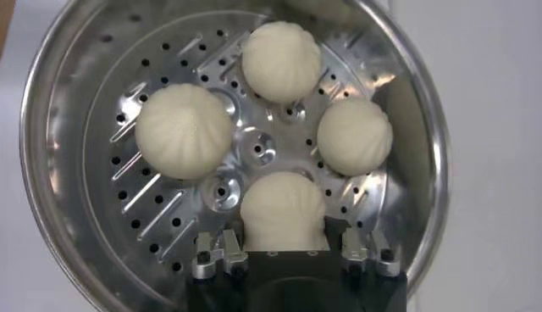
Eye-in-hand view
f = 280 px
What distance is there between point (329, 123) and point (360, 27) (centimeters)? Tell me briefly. Estimated: 9.7 centimeters.
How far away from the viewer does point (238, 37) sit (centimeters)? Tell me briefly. 27.5 centimeters or so.
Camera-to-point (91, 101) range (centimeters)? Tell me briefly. Roughly 21.1 centimeters.
